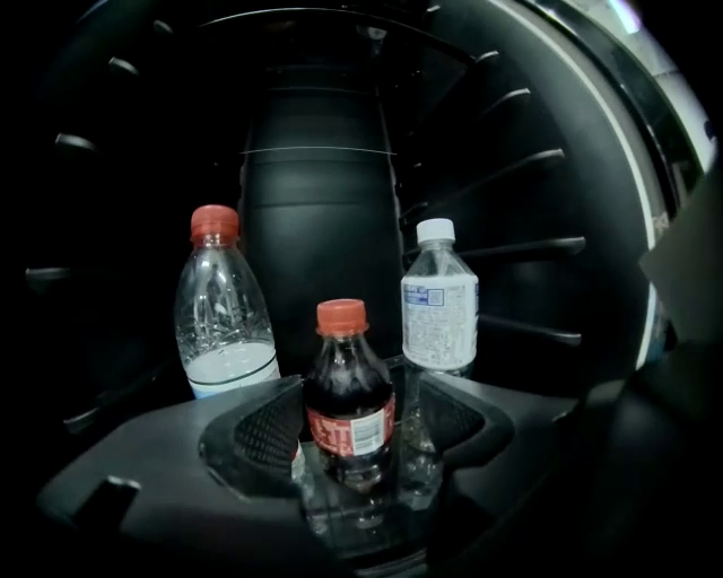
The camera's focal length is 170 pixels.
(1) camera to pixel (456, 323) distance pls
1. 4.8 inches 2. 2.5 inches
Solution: 1. 4.8 inches
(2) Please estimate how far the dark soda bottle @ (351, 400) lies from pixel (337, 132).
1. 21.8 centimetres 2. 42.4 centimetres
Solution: 2. 42.4 centimetres
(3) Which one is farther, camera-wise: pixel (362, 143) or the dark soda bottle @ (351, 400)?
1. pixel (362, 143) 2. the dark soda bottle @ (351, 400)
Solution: 1. pixel (362, 143)
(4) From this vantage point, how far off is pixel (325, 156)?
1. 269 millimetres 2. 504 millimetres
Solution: 1. 269 millimetres
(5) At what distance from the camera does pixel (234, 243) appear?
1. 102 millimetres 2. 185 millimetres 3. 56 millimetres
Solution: 1. 102 millimetres
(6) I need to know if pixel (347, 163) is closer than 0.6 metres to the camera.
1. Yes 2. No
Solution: 1. Yes
